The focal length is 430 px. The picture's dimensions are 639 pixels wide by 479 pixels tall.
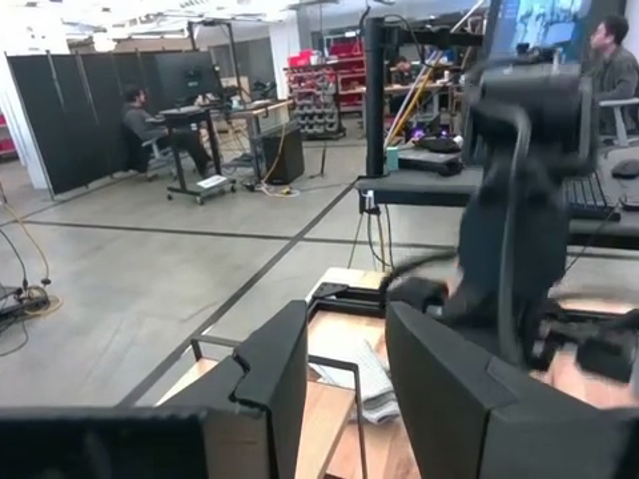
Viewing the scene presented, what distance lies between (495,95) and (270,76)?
593.0 cm

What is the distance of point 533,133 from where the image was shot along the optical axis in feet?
0.995

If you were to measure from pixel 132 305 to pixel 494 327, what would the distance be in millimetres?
2796

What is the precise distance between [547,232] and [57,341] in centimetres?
278.9

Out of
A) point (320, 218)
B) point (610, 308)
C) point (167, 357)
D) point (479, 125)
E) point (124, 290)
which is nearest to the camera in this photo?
point (479, 125)

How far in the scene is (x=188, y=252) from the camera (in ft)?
11.287

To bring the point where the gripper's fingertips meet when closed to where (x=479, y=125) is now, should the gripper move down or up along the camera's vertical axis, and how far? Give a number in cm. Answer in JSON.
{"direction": "up", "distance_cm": 10.5}

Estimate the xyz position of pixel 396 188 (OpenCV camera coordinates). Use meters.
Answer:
(0.200, -0.134, 1.135)

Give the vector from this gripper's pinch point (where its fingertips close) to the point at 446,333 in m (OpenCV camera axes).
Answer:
(0.018, -0.002, -0.024)

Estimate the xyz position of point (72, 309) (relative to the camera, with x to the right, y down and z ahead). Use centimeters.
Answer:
(-161.9, 45.9, 276.5)

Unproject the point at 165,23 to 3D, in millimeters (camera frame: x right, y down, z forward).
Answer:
(-1975, -2780, 5477)

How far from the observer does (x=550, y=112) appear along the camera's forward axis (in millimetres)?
295

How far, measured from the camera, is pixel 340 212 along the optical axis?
3.942 meters

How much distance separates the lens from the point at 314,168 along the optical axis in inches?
211.36

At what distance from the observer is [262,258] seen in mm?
3202

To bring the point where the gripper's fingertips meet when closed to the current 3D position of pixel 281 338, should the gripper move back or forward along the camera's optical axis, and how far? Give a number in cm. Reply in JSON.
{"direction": "back", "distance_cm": 2.9}

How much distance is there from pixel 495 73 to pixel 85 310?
2.974 m

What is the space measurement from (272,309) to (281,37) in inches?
171.33

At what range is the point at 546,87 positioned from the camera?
296 millimetres

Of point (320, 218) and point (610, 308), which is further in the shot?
point (320, 218)

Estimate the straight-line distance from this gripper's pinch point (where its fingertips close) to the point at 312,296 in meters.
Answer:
0.808

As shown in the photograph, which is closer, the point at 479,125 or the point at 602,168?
the point at 479,125

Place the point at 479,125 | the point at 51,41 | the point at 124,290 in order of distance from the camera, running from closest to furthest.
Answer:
the point at 479,125, the point at 124,290, the point at 51,41

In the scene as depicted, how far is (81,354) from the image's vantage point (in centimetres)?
229.2

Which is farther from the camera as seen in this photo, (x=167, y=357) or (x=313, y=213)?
(x=313, y=213)

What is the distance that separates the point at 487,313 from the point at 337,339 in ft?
1.641

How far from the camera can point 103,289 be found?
2.988 m
